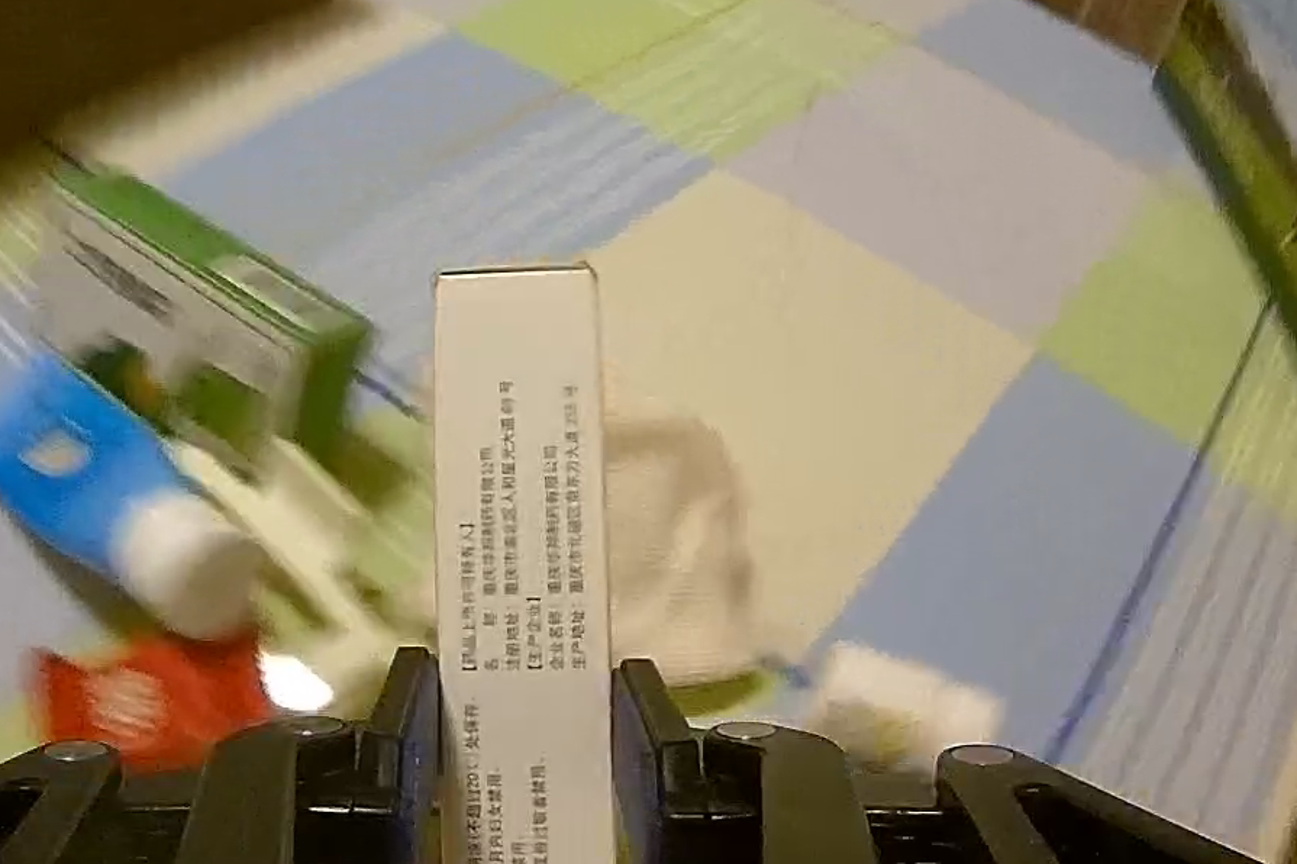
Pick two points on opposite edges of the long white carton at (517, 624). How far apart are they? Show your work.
Real size ≈ 2.1 cm
Endpoints: (436, 627), (608, 622)
Size in pixels = √((608 − 436)² + (627 − 622)²) = 172 px
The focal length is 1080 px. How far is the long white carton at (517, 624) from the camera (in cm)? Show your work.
Distance = focal length × real size ÷ size in pixels = 1080 × 2.1 ÷ 172 = 13.2 cm
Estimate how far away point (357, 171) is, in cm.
38.8
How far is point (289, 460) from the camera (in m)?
0.262
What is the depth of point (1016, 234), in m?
0.402
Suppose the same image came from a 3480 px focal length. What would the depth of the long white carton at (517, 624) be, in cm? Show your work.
Distance = focal length × real size ÷ size in pixels = 3480 × 2.1 ÷ 172 = 42.5 cm
